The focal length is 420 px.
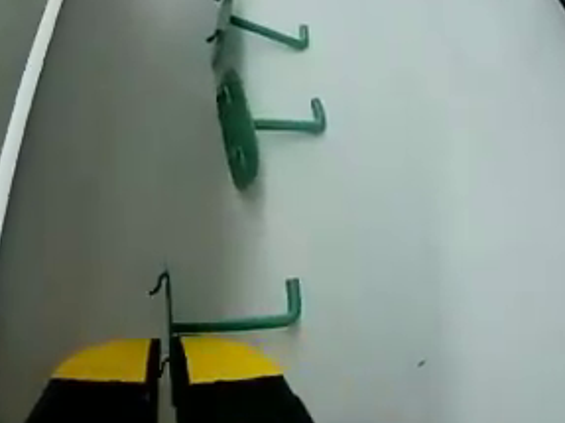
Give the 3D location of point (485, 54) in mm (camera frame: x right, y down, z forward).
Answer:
(120, -79, 204)

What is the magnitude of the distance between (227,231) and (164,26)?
99mm

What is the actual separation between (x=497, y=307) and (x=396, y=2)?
0.159 m

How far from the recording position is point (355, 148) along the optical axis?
167 mm

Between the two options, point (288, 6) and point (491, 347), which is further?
point (288, 6)

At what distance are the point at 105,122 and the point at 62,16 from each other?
0.069 metres

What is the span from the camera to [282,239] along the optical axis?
0.491 ft

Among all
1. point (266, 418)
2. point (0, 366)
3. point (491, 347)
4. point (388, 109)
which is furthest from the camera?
point (388, 109)

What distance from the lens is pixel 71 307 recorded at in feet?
0.416

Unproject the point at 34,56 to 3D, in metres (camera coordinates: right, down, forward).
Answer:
(-0.105, -0.066, 0.147)

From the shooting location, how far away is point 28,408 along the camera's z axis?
11.2 cm

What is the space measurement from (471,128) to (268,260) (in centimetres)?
11.6

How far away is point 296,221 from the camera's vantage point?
15.3 cm

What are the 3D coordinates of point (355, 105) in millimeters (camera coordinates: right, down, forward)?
(33, -44, 174)

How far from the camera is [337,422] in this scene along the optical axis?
5.24 inches

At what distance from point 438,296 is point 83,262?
0.132 metres

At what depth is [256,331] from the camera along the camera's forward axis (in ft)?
0.452

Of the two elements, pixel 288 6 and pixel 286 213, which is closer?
pixel 286 213

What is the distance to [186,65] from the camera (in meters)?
0.165

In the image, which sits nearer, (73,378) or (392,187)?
(73,378)

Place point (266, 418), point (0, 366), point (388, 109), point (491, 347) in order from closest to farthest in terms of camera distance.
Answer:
1. point (266, 418)
2. point (0, 366)
3. point (491, 347)
4. point (388, 109)

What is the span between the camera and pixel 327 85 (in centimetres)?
17.5

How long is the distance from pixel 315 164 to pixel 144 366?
101 mm
